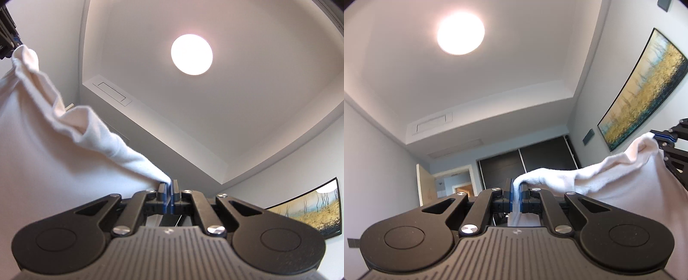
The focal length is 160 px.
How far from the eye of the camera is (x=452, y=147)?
2628 mm

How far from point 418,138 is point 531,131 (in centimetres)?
199.7

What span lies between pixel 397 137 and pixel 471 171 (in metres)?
1.464

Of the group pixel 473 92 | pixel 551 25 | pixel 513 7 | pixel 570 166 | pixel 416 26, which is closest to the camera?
pixel 416 26

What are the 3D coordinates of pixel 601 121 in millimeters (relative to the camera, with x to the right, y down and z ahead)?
(1102, -286, 1902)

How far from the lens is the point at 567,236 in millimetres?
54

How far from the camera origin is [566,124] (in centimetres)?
317.1

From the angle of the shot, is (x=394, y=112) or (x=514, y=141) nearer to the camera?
(x=394, y=112)

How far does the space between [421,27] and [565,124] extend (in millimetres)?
2970

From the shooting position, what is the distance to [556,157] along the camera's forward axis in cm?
296.6

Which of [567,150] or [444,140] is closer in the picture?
[444,140]

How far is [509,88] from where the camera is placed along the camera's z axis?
229.3 cm

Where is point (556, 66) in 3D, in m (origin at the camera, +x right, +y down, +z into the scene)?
(0.561, -1.138, 2.125)

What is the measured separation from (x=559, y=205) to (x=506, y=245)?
38mm

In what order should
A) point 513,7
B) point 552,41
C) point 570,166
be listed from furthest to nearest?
point 570,166
point 552,41
point 513,7

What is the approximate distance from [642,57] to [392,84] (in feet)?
8.778

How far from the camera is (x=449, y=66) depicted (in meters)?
1.598

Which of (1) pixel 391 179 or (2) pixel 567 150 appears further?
(2) pixel 567 150

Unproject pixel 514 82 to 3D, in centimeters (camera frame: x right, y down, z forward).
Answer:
(-4.7, -88.5, 221.4)

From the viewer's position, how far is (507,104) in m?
2.277

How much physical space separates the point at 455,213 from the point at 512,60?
6.746 feet

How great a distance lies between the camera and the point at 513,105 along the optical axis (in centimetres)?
227.3

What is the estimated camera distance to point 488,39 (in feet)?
4.753
